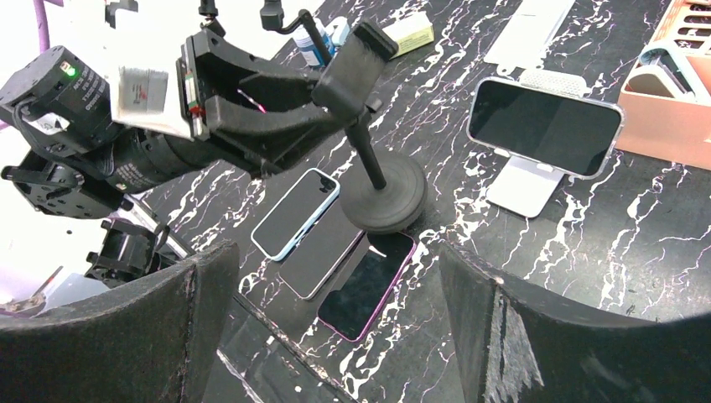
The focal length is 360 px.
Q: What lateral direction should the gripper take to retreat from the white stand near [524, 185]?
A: left
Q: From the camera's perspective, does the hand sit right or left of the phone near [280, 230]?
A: right
